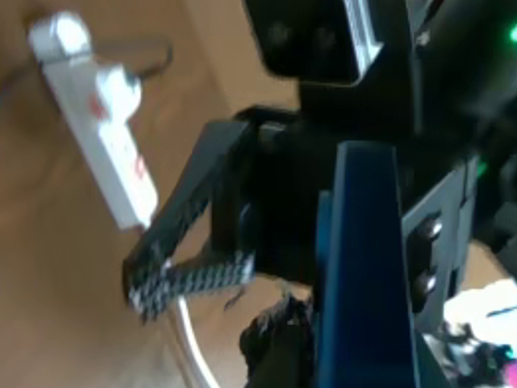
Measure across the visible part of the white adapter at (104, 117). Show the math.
Real span ≈ 6.6 cm
Edge pixels: (74, 133), (140, 100)
Span in pixels = √((140 − 74)² + (133 − 100)²) = 74 px
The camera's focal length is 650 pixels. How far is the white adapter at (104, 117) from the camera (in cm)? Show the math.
Depth = focal length × real span ÷ span in pixels = 650 × 6.6 ÷ 74 = 58.0 cm
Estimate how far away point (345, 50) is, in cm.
22.9
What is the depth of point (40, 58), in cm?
58.3
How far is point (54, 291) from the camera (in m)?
0.514
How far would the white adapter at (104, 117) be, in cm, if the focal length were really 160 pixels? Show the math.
Depth = focal length × real span ÷ span in pixels = 160 × 6.6 ÷ 74 = 14.3 cm
